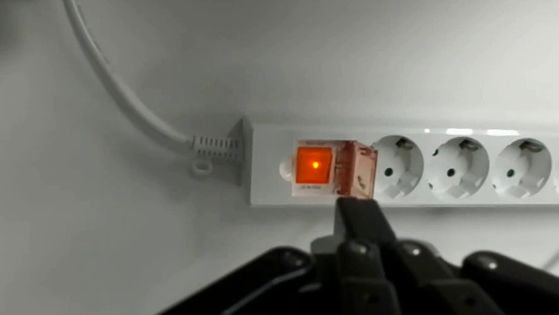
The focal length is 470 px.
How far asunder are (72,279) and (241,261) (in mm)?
109

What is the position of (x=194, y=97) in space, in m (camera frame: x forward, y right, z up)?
(0.282, -0.051, 0.036)

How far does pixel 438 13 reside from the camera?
11.66 inches

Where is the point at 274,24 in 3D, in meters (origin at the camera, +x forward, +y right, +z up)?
(0.281, -0.003, 0.079)

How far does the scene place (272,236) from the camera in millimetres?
310

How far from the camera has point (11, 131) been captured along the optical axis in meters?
0.269

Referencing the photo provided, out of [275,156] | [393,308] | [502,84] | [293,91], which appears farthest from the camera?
[502,84]

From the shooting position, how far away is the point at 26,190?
0.910ft

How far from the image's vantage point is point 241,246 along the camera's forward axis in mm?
308

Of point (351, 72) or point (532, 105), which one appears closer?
point (351, 72)

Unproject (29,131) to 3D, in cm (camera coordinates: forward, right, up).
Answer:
(27.0, -14.5, 1.5)

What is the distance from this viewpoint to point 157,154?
0.286 metres

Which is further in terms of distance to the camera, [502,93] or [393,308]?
[502,93]

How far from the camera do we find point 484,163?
0.283 meters

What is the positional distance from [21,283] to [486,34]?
336 millimetres

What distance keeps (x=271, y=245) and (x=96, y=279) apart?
0.379 ft

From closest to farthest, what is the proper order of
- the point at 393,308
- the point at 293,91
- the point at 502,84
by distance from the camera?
the point at 393,308 < the point at 293,91 < the point at 502,84

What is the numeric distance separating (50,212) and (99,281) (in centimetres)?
5.4

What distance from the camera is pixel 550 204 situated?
0.972 feet

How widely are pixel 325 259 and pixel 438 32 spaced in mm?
218

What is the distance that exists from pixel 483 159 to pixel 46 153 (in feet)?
0.859

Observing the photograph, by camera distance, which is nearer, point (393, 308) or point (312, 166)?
point (393, 308)

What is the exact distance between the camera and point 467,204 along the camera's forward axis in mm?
283
